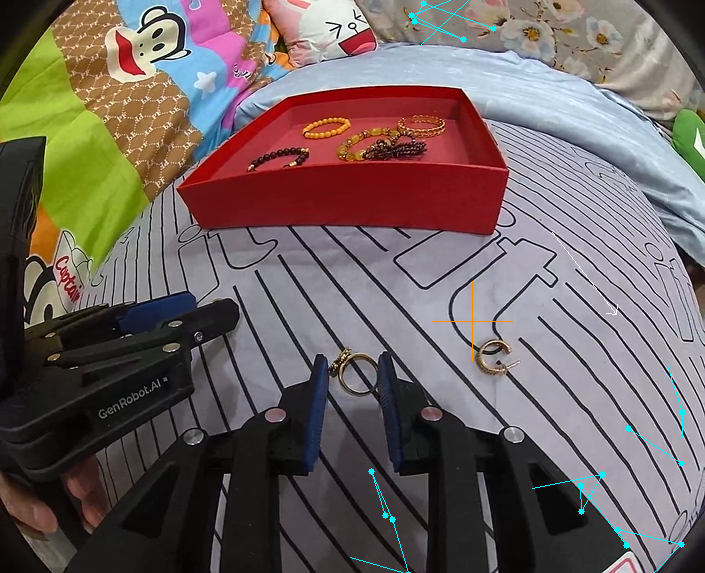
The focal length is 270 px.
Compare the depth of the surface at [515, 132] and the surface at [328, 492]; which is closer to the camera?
I'd say the surface at [328, 492].
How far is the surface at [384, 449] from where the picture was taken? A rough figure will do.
It's about 11 cm away.
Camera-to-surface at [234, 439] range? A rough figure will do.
It's roughly 7 cm from the lens.
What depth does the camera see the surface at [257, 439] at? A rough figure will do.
That's 7 cm.
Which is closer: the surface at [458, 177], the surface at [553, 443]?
Should be the surface at [553, 443].
